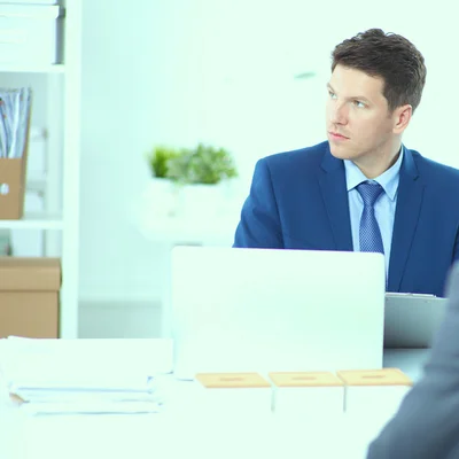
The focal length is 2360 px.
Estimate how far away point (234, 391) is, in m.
3.699
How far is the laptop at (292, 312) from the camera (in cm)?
385.3
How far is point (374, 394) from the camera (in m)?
3.771
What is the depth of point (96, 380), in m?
3.698
